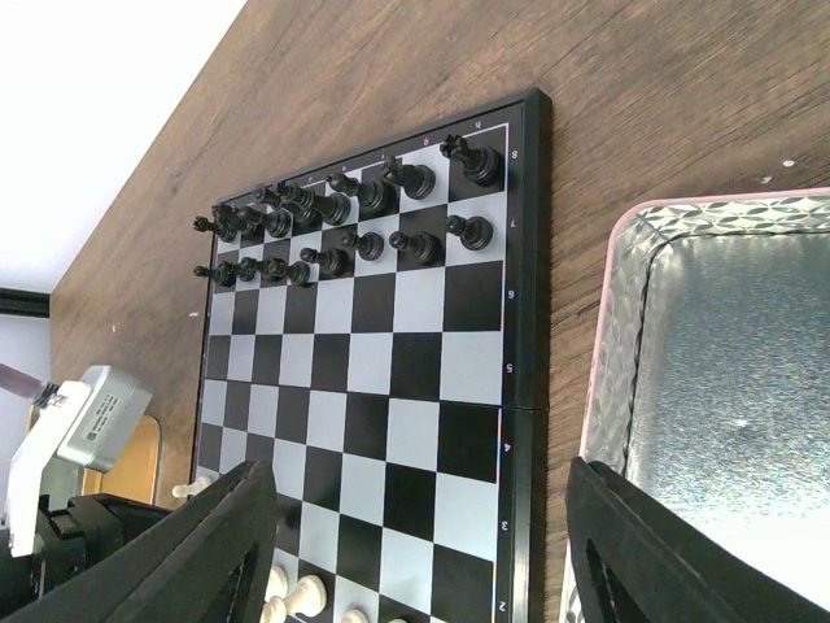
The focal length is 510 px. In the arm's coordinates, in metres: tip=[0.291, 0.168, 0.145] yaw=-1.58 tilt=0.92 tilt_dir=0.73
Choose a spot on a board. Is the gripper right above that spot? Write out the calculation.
Board: pixel (387, 382)
Going straight down, the gripper lands at: (644, 453)
Error right in the picture ~ -0.118 m
Error up in the picture ~ 0.030 m
Picture right, in the arm's axes = (cos(yaw), sin(yaw)) = (cos(-1.58), sin(-1.58)) = (-0.009, -1.000)
Picture up, in the arm's axes = (-sin(yaw), cos(yaw)) = (1.000, -0.009)
Move = error right * picture right + error up * picture up = -0.118 * (-0.009, -1.000) + 0.030 * (1.000, -0.009) = (0.031, 0.118) m
New position = tip + move = (0.291, 0.168) + (0.031, 0.118) = (0.322, 0.286) m
Length of the move = sqrt(0.031**2 + 0.118**2) = 0.122 m
Lined up (within 0.02 m)? 0.122 >= 0.02, so no
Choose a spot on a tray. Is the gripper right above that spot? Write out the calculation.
Tray: pixel (707, 403)
Going straight down, the gripper lands at: (644, 453)
Error right in the picture ~ 0.023 m
Error up in the picture ~ 0.019 m
Picture right, in the arm's axes = (cos(yaw), sin(yaw)) = (cos(-1.58), sin(-1.58)) = (-0.009, -1.000)
Picture up, in the arm's axes = (-sin(yaw), cos(yaw)) = (1.000, -0.009)
Move = error right * picture right + error up * picture up = 0.023 * (-0.009, -1.000) + 0.019 * (1.000, -0.009) = (0.019, -0.023) m
New position = tip + move = (0.291, 0.168) + (0.019, -0.023) = (0.310, 0.145) m
Length of the move = sqrt(0.019**2 + (-0.023)**2) = 0.030 m
Lined up (within 0.02 m)? 0.030 >= 0.02, so no
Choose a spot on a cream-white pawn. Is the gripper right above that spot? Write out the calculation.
Cream-white pawn: pixel (306, 600)
Going straight down, the gripper lands at: (644, 453)
Error right in the picture ~ -0.167 m
Error up in the picture ~ -0.083 m
Picture right, in the arm's axes = (cos(yaw), sin(yaw)) = (cos(-1.58), sin(-1.58)) = (-0.009, -1.000)
Picture up, in the arm's axes = (-sin(yaw), cos(yaw)) = (1.000, -0.009)
Move = error right * picture right + error up * picture up = -0.167 * (-0.009, -1.000) + (-0.083) * (1.000, -0.009) = (-0.081, 0.168) m
New position = tip + move = (0.291, 0.168) + (-0.081, 0.168) = (0.210, 0.336) m
Length of the move = sqrt((-0.081)**2 + 0.168**2) = 0.187 m
Lined up (within 0.02 m)? 0.187 >= 0.02, so no
